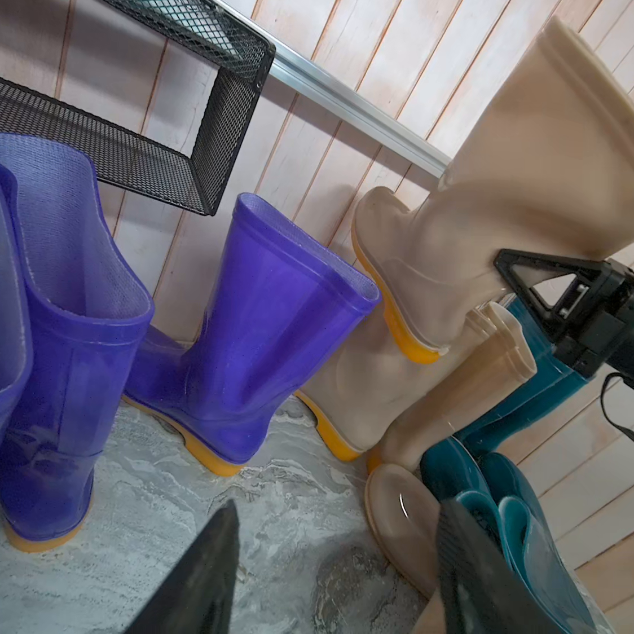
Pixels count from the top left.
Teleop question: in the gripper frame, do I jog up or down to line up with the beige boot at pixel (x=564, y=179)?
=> Up
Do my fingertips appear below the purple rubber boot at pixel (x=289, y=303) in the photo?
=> Yes
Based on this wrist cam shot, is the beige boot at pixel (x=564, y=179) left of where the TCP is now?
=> No
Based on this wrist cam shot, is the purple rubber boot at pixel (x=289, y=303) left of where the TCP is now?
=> Yes
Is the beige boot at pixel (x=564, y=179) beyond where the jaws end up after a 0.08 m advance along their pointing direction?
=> Yes
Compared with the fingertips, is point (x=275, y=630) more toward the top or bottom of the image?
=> Bottom
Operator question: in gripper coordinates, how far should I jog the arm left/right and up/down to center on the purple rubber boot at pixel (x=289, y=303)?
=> Left: 0.042 m and down: 0.060 m
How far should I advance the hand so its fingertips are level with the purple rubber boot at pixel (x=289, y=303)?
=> Approximately 0.230 m
